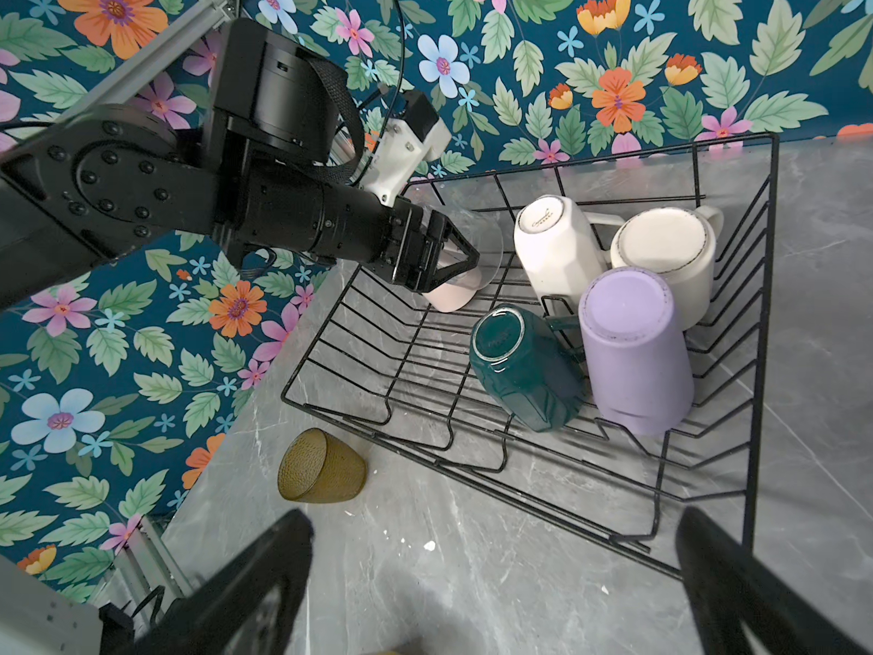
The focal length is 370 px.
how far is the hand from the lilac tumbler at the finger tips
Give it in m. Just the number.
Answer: 0.196
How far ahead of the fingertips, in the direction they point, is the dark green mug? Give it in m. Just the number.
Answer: 0.181
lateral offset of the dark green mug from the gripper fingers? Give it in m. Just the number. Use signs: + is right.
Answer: +0.032
